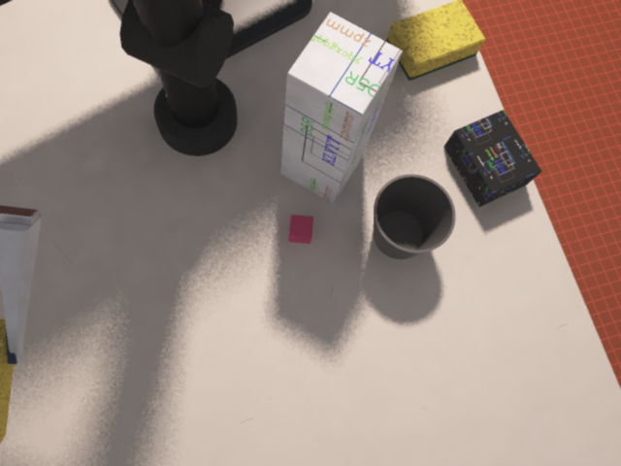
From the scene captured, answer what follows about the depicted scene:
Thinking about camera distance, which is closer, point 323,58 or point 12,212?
point 12,212

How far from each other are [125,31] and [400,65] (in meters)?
0.36

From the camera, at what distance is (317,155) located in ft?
1.96

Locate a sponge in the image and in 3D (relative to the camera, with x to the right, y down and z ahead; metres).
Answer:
[436, 39], at (0.154, -0.237, 0.723)

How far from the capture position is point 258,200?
681 mm

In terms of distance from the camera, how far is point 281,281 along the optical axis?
656mm

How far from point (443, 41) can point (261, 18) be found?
9.01 inches

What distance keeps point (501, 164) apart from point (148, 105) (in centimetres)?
41.9

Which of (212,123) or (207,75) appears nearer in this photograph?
(207,75)

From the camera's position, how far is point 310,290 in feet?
2.15

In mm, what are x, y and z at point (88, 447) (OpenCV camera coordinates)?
(-222, 214, 591)

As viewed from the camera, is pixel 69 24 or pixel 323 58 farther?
pixel 69 24

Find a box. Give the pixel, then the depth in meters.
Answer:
(334, 104), 0.492 meters

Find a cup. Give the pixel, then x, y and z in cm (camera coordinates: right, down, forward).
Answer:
(411, 216), at (11.8, -1.9, 68.5)

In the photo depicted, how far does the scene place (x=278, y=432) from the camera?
0.61m

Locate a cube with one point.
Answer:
[301,229]

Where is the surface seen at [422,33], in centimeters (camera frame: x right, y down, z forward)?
(13.8, -24.5, 72.4)

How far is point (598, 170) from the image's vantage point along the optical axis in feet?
5.10

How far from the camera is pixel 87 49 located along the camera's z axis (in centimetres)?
72.2

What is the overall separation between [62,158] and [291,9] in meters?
0.34

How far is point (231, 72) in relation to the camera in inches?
28.66
